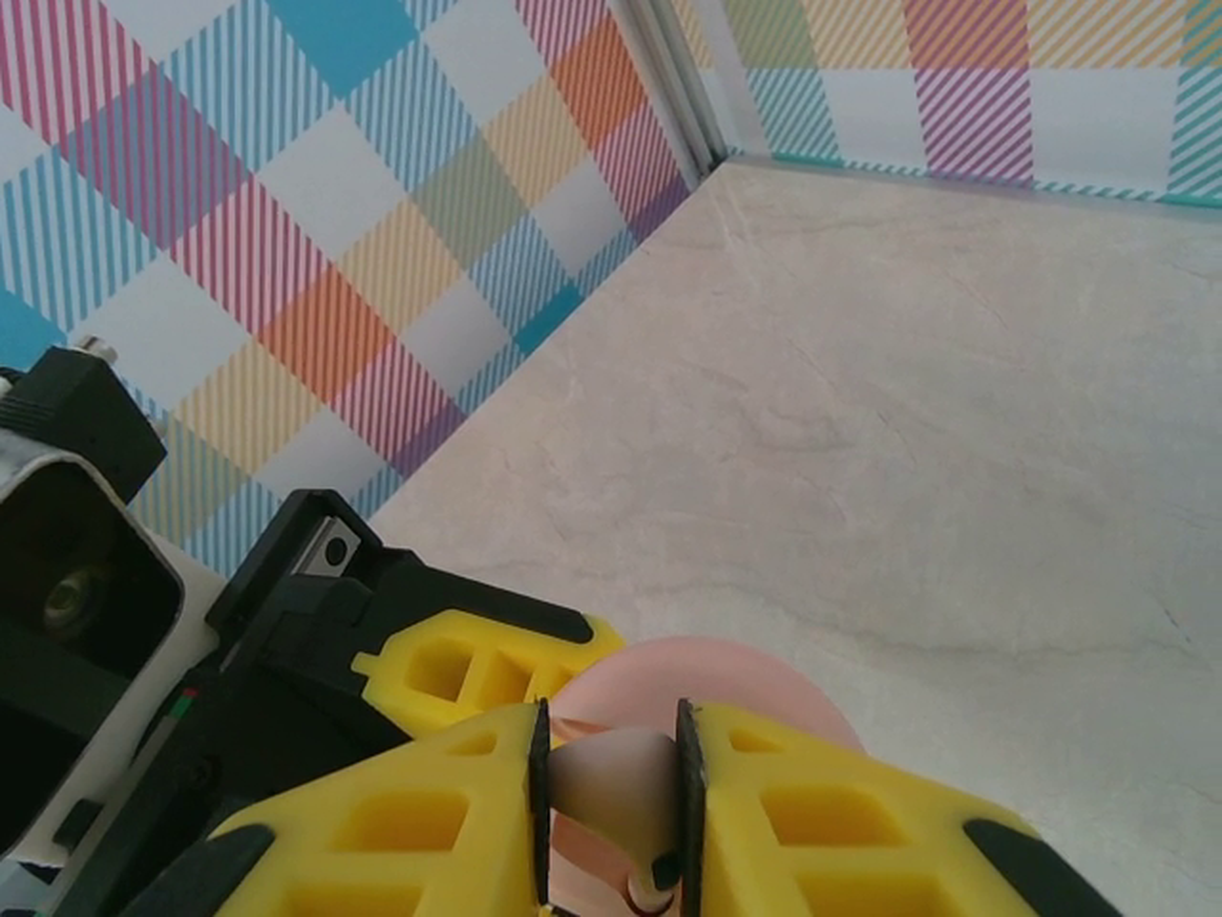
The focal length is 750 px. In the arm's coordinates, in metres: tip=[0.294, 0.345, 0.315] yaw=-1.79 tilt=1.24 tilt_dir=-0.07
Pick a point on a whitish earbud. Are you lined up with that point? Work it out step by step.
Whitish earbud: pixel (621, 788)
Going straight down, the gripper lands at: (614, 744)
Gap right in the image ~ 0.004 m
Gap up in the image ~ -0.007 m
Image right, in the arm's axes = (cos(yaw), sin(yaw)) = (cos(-1.79), sin(-1.79)) = (-0.217, -0.976)
Image up, in the arm's axes = (-sin(yaw), cos(yaw)) = (0.976, -0.217)
Move = gap right * image right + gap up * image up = 0.004 * (-0.217, -0.976) + (-0.007) * (0.976, -0.217) = (-0.008, -0.002) m
Goal = tip + move = (0.294, 0.345) + (-0.008, -0.002) = (0.286, 0.343) m
Distance to move = sqrt((-0.008)**2 + (-0.002)**2) = 0.008 m
Lined up (within 0.02 m)? 0.008 < 0.02, so yes
